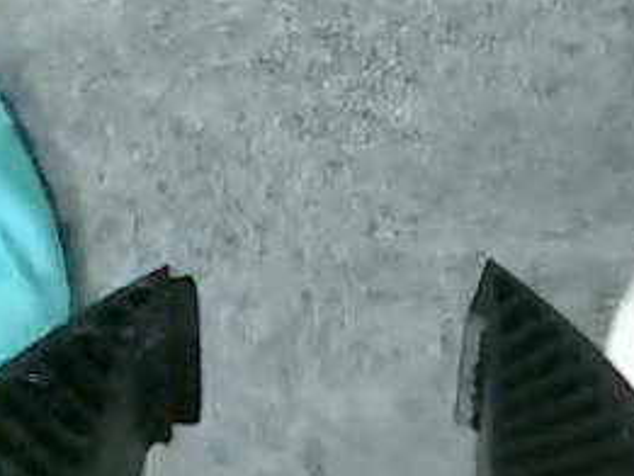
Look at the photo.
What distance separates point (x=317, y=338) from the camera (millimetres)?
Maybe 234 millimetres.
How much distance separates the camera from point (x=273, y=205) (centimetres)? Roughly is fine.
About 23 centimetres.
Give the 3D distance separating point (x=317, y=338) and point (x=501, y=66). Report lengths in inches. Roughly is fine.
Straight line: 3 inches.
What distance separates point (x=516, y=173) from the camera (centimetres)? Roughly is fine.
Roughly 24 centimetres from the viewpoint.
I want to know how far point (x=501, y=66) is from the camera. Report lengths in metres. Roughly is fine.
Somewhere near 0.23 metres.
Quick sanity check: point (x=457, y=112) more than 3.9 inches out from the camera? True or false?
true
